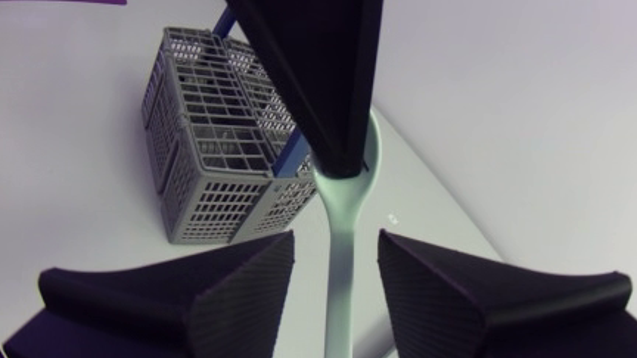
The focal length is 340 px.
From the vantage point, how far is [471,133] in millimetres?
690

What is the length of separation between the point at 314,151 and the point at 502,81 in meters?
0.68

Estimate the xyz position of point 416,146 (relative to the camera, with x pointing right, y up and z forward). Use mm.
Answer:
(236, 77, 784)

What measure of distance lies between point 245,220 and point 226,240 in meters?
0.05

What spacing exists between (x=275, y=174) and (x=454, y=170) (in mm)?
574

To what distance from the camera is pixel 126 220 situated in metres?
0.29

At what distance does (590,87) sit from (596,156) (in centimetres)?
14.3

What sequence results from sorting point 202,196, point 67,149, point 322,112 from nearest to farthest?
point 322,112 → point 202,196 → point 67,149

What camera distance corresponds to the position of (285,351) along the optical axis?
0.30 meters

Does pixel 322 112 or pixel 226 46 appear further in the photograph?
pixel 226 46

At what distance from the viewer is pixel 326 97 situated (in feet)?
0.32

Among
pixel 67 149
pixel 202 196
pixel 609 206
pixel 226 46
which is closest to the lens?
pixel 202 196

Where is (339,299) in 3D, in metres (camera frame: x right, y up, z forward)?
(0.007, -0.041, 0.108)

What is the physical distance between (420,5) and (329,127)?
767 mm

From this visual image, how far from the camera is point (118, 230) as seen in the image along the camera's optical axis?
0.28 metres

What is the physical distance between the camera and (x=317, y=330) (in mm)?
332

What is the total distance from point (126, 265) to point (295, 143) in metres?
0.19

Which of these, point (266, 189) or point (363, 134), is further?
point (266, 189)

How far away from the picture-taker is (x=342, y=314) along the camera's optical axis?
0.11 metres

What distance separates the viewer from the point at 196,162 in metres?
0.24

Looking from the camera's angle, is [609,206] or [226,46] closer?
[226,46]

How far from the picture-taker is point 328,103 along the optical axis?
97mm

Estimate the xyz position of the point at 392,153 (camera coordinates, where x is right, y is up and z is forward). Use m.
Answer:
(0.160, 0.053, 0.709)
